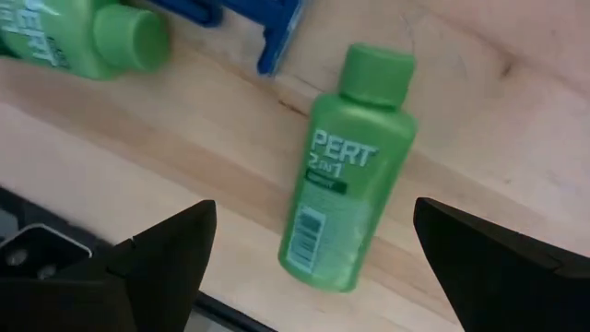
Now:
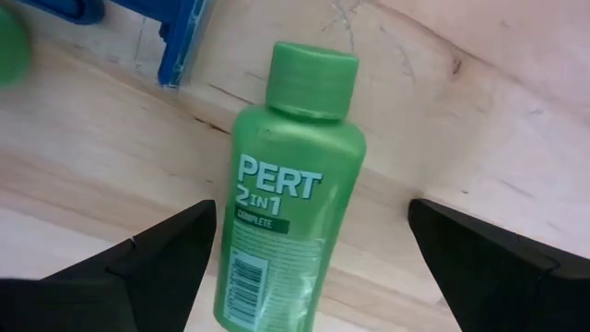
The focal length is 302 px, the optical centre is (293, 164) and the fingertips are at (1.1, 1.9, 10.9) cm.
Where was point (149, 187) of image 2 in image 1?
[236, 153]
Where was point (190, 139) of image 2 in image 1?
[274, 118]
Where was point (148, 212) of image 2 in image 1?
[232, 173]
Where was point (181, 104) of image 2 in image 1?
[271, 90]
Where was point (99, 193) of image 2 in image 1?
[200, 155]
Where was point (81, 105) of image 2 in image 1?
[197, 89]
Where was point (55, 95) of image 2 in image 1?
[181, 80]
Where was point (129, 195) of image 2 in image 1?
[222, 159]
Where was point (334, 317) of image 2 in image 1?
[375, 282]
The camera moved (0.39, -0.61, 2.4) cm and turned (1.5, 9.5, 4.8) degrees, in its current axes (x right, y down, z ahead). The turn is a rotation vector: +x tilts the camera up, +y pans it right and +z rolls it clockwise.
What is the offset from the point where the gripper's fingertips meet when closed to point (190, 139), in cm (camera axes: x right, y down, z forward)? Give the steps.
Match in image 1: (274, 118)
Lens distortion: small
Corrected for the turn = (274, 118) rotated by (-1.5, -9.5, -4.8) degrees = (219, 129)
Shift in x = 219 − 190 = 29 px
Pixels from centre = 219 − 293 = -74 px
Depth = (focal length × move right − pixels from centre × move ahead) ÷ shift = (302 × 0.39 − (-74) × 2.4) ÷ 29 = (117.78 − (-177.6)) ÷ 29 = 295.38 ÷ 29 = 10.2 cm
Right of the camera = (x − centre x) × depth ÷ focal length = (190 − 293) × 10.2 ÷ 302 = -3.5 cm
Down from the camera = (y − centre y) × depth ÷ focal length = (139 − 164) × 10.2 ÷ 302 = -0.8 cm
From the fingertips = (right, down, depth) − fingertips = (-3.5, -0.8, 10.2) − (1.1, 1.9, 10.9) = (-4.6, -2.7, -0.7) cm
Between the fingers? no
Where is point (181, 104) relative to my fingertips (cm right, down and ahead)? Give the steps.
Match in image 1: (271, 90)
Lens distortion: small
Corrected for the turn = (271, 90) rotated by (-1.5, -9.5, -4.8) degrees = (214, 101)
Shift in x = 214 − 181 = 33 px
Pixels from centre = 214 − 293 = -79 px
Depth = (focal length × move right − pixels from centre × move ahead) ÷ shift = (302 × 0.39 − (-79) × 2.4) ÷ 33 = (117.78 − (-189.6)) ÷ 33 = 307.38 ÷ 33 = 9.3 cm
Right of the camera = (x − centre x) × depth ÷ focal length = (181 − 293) × 9.3 ÷ 302 = -3.4 cm
Down from the camera = (y − centre y) × depth ÷ focal length = (104 − 164) × 9.3 ÷ 302 = -1.8 cm
From the fingertips = (right, down, depth) − fingertips = (-3.4, -1.8, 9.3) − (1.1, 1.9, 10.9) = (-4.5, -3.7, -1.6) cm
Between the fingers? no
